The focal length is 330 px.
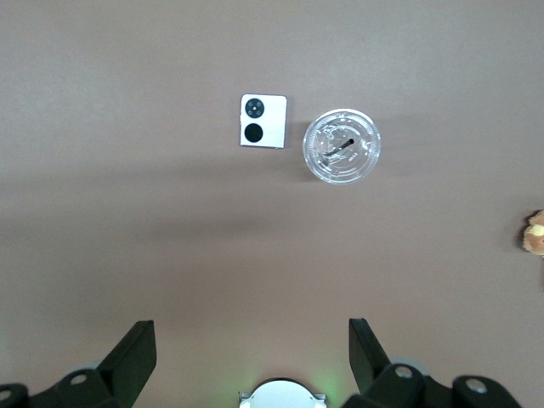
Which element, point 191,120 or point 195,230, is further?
point 195,230

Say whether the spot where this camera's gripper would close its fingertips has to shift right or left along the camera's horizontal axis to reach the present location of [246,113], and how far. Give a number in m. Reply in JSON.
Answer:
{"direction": "left", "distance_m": 0.036}

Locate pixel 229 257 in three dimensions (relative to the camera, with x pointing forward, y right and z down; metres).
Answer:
(0.628, -0.086, 0.100)

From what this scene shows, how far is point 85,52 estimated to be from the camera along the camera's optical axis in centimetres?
54.4

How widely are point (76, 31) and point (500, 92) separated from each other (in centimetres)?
69.2

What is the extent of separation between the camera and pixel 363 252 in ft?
1.990

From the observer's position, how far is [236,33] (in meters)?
0.521

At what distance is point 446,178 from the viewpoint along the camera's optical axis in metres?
0.559

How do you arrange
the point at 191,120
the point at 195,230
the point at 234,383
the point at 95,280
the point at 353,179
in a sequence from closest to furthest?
the point at 353,179 → the point at 191,120 → the point at 195,230 → the point at 95,280 → the point at 234,383

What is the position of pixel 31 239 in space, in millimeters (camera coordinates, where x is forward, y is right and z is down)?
(647, -483, 67)

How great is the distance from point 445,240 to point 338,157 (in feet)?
0.995

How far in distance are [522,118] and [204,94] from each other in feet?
1.703

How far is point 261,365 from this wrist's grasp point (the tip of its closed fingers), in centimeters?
59.6

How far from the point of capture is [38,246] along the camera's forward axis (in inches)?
25.60

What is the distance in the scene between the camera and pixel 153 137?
57.5 cm

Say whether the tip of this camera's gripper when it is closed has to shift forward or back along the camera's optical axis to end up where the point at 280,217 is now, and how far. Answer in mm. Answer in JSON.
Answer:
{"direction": "forward", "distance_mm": 435}

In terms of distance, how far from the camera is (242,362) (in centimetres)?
69.3

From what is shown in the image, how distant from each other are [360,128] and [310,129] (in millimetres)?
63

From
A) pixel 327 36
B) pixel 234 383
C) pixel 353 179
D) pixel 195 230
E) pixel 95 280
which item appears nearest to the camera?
pixel 353 179

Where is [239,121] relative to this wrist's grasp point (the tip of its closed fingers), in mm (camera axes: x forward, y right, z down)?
(395, -48, -201)

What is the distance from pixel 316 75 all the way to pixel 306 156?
0.177 metres

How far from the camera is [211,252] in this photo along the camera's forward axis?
0.628 m

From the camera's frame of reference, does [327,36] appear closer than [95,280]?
Yes

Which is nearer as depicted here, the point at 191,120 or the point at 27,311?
the point at 191,120

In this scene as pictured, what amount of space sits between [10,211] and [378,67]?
72.5 cm

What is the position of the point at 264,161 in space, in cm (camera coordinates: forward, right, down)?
(57.4, -1.6, -7.6)

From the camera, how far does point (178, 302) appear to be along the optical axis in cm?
66.3
